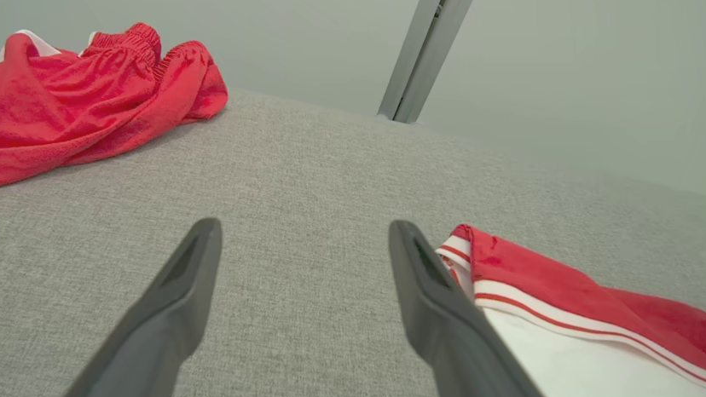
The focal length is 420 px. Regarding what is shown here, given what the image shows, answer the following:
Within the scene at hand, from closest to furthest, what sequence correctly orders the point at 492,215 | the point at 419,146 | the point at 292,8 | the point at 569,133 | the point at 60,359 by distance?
1. the point at 60,359
2. the point at 492,215
3. the point at 419,146
4. the point at 292,8
5. the point at 569,133

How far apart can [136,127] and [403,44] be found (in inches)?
20.83

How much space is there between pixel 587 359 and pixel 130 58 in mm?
337

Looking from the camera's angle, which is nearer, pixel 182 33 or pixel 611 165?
pixel 182 33

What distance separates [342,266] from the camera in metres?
0.248

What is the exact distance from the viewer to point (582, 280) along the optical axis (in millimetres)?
264

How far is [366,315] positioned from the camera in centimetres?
22.6

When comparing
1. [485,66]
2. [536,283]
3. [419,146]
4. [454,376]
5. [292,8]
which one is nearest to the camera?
[454,376]

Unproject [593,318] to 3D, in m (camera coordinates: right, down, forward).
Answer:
(0.130, 0.066, 0.243)

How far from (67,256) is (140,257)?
0.036 m

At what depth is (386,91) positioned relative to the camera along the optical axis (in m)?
0.744

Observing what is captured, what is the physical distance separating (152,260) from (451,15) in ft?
2.050

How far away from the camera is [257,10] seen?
2.096 feet

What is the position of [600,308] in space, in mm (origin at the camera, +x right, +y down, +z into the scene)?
(137, 62, 249)

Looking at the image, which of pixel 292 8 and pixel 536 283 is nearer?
pixel 536 283

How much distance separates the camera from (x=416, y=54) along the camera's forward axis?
713mm

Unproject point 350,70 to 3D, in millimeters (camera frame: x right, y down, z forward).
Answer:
(-7, -217, 712)

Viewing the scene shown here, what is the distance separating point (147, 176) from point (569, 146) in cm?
80.4

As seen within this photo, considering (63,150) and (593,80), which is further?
(593,80)

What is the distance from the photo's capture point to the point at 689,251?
402 mm

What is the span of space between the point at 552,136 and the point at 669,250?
1.578 ft

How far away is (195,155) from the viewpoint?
0.943 ft

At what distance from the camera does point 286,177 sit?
0.299 meters
